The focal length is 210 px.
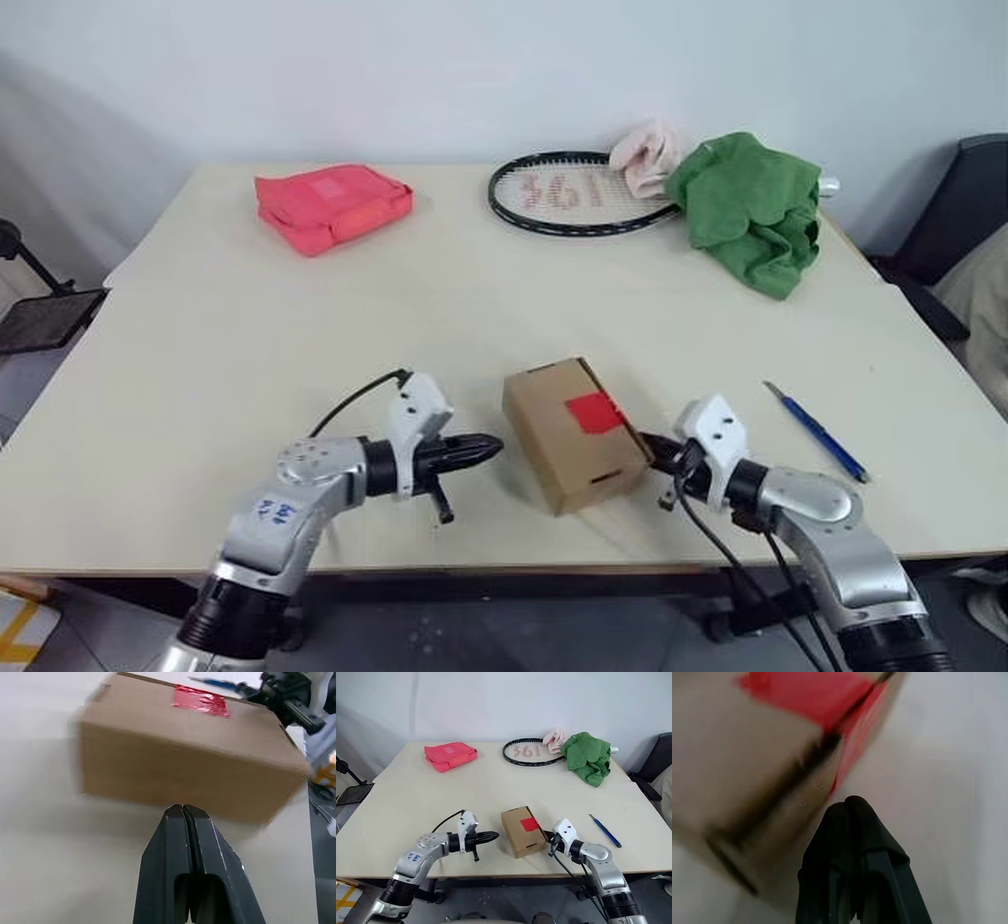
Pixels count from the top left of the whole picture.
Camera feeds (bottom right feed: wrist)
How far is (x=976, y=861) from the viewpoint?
0.123m

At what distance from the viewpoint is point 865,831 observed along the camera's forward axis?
0.219 feet

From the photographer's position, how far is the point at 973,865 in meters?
0.121

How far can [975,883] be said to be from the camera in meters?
0.114

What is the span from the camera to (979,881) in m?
0.115

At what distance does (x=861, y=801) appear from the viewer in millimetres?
82

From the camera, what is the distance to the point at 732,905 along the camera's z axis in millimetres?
87

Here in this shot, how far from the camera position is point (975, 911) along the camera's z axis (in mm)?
105
